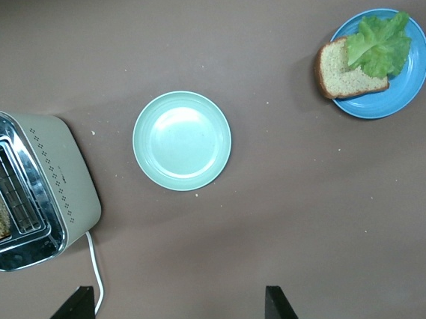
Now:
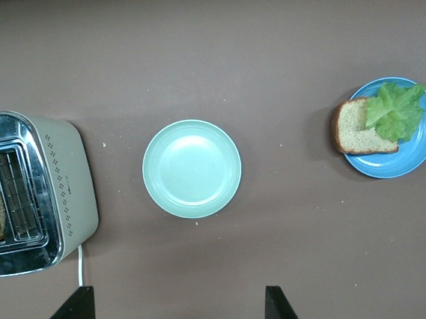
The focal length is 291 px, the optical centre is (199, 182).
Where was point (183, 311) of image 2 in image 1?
[199, 282]
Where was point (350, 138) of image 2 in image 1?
[335, 81]
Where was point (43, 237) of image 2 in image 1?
[46, 226]
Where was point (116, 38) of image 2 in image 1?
[85, 23]
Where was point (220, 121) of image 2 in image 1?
[202, 89]
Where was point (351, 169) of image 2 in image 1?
[343, 115]
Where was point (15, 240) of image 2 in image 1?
[20, 234]
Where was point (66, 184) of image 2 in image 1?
[59, 174]
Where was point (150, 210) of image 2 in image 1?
[149, 189]
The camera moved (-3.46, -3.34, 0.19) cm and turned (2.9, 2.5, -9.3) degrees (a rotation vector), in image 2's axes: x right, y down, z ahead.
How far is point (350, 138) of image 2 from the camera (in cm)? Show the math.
Match in image 1: (335, 81)
Lens distortion: small
Corrected for the turn = (335, 81) rotated by (-2.9, -2.5, 9.3) degrees = (331, 120)
Disparity in x = 331 − 350 = -19 px
Pixels from centre = 331 − 199 = 132 px
Depth = (focal length × move right − pixels from centre × move ahead) / disparity = (291 × (-3.46) − 132 × 0.19) / (-19) = (-1006.86 − 25.08) / (-19) = -1031.94 / (-19) = 54.3 cm
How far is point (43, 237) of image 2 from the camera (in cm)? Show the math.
Match in image 1: (46, 226)
Lens distortion: small
Corrected for the turn = (46, 226) rotated by (-2.9, -2.5, 9.3) degrees = (22, 215)
Disparity in y = 215 − 237 = -22 px
Pixels from centre = 215 − 182 = 33 px
Depth = (focal length × move down − pixels from centre × move ahead) / disparity = (291 × (-3.34) − 33 × 0.19) / (-22) = (-971.94 − 6.27) / (-22) = -978.21 / (-22) = 44.5 cm
